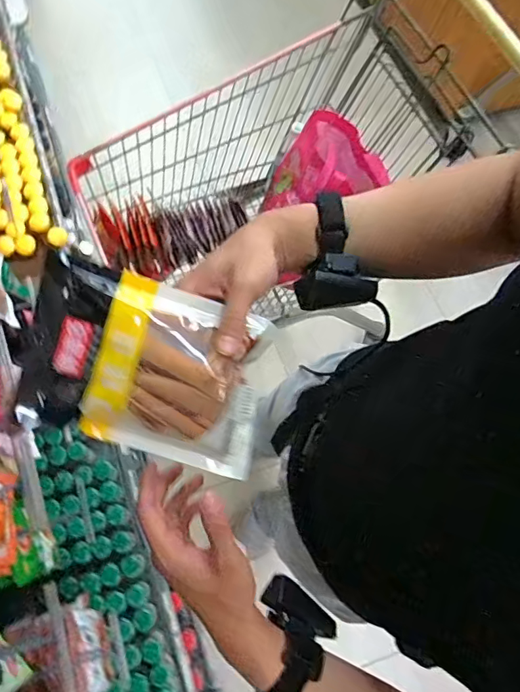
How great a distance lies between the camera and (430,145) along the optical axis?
0.953 metres

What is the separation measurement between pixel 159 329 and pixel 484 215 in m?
0.295

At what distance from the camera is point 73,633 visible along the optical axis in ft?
2.185

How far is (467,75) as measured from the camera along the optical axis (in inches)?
47.34

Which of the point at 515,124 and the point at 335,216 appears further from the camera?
the point at 515,124

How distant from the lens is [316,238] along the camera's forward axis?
44.1 centimetres

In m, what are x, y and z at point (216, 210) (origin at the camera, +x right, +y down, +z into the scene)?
(-0.116, -0.321, 1.154)

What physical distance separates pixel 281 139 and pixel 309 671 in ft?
3.510

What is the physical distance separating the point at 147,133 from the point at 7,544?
801mm

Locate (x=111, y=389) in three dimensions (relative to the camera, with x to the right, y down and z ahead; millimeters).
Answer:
(-119, 35, 364)

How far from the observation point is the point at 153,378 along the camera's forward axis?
377 millimetres

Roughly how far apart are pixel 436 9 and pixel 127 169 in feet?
2.264

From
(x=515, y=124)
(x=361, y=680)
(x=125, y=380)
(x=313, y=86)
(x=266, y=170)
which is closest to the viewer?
(x=125, y=380)

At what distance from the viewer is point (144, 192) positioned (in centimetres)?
107.9

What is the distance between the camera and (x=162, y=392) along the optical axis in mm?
381

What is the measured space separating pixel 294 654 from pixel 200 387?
23.2 cm

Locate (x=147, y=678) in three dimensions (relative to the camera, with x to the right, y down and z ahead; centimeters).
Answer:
(-21.0, 60.7, 82.3)

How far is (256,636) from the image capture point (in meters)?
0.387

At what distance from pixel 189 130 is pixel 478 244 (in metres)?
0.736

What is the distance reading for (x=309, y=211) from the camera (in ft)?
1.433

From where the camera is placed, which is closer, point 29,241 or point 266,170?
point 29,241

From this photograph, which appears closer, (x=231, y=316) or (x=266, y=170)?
(x=231, y=316)

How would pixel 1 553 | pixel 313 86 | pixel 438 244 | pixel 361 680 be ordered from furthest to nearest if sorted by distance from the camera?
pixel 313 86 > pixel 1 553 > pixel 438 244 > pixel 361 680
